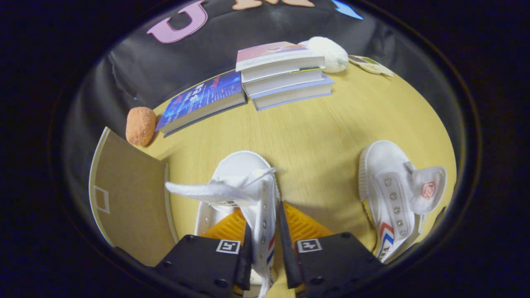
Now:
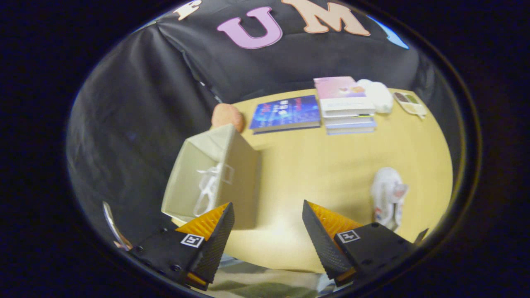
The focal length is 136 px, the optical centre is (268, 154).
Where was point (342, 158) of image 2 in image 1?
[289, 141]
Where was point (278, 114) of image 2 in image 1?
[188, 101]
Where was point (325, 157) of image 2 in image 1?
[258, 146]
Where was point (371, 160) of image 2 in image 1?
[343, 134]
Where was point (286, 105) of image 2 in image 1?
[201, 88]
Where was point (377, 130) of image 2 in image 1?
[337, 92]
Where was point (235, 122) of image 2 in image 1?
[144, 126]
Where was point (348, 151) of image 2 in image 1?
[298, 127]
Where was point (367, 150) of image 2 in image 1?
[332, 120]
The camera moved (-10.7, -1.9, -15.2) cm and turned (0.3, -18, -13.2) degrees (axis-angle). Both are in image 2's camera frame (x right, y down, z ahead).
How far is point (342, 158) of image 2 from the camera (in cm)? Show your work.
Match in image 1: (289, 141)
Lens distortion: too large to triangulate
Depth by eye ≈ 33.2 cm
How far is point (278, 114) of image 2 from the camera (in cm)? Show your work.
Match in image 1: (188, 101)
Lens distortion: too large to triangulate
Depth by eye ≈ 48.7 cm
